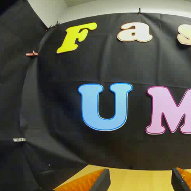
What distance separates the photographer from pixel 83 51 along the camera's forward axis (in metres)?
0.84

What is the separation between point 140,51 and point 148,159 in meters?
0.76

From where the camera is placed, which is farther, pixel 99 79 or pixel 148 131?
pixel 99 79

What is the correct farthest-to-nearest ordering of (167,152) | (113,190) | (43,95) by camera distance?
(43,95)
(167,152)
(113,190)

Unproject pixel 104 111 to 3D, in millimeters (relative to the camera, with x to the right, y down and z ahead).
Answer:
(51, 101, 715)

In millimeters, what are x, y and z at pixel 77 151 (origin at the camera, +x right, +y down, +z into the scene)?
(-146, 404, 762)

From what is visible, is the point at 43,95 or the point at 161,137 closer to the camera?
the point at 161,137

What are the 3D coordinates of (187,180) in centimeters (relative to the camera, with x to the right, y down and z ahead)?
(8.3, 9.5, 7.1)

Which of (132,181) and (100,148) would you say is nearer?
(132,181)

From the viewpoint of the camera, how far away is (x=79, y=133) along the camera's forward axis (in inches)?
29.92

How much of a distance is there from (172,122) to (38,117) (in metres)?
0.88

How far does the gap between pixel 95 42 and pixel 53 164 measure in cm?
98.1

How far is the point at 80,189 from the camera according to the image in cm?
8.7

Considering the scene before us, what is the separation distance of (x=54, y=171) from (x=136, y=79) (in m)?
0.88

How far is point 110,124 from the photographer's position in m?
0.69

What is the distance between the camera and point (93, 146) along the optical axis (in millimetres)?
735

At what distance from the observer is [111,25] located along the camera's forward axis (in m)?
0.82

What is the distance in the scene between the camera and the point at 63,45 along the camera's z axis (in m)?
0.92

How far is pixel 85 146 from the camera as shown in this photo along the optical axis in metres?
0.75

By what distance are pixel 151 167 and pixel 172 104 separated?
1.575ft

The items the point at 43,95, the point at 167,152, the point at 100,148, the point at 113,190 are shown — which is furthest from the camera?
the point at 43,95

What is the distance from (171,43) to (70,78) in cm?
69.3

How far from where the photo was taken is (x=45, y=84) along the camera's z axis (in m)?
0.89
